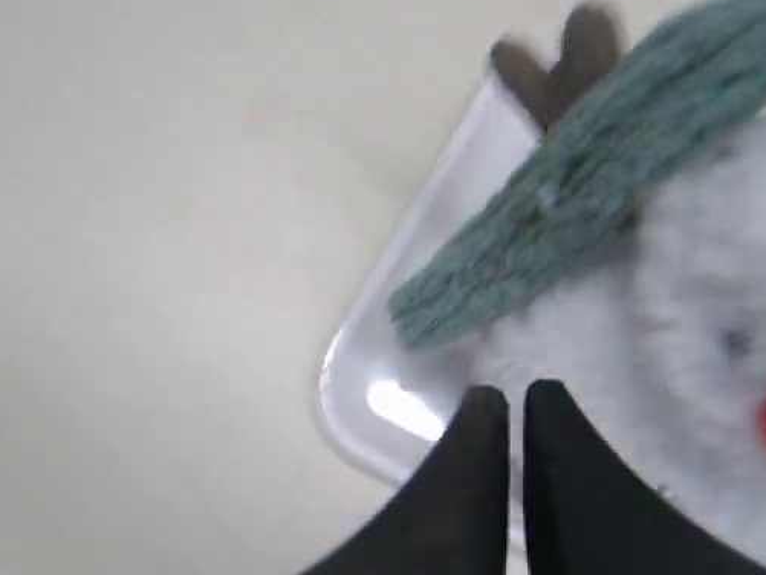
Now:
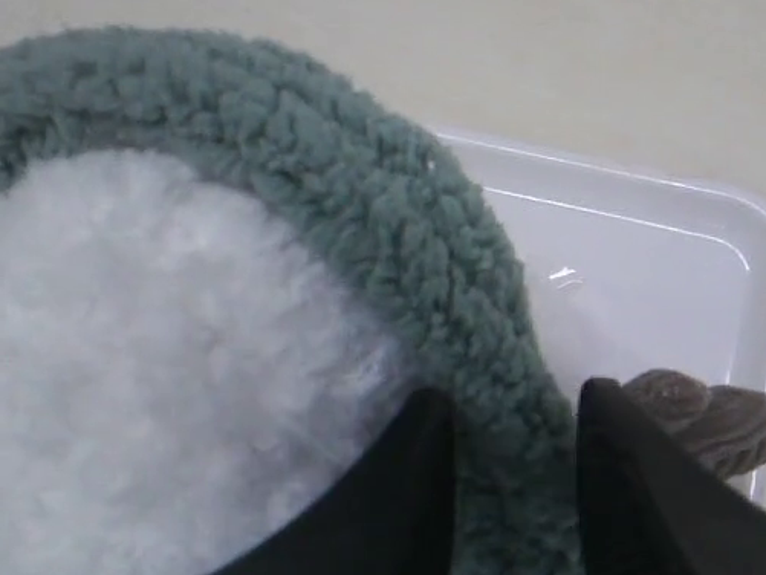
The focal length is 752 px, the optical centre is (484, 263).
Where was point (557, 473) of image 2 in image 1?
moved
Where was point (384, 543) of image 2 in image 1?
on the gripper
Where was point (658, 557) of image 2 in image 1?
on the gripper
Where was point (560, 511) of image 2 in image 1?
moved
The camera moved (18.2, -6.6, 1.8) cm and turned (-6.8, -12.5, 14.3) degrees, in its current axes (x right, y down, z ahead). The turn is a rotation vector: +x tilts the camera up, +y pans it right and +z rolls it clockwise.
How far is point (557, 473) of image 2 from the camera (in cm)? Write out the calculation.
Same point in image 1: it moved, so can't triangulate
Depth ≈ 11.6 cm
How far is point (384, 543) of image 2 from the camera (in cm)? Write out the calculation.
Same point in image 1: it moves with the camera, so can't triangulate
Depth ≈ 7.2 cm
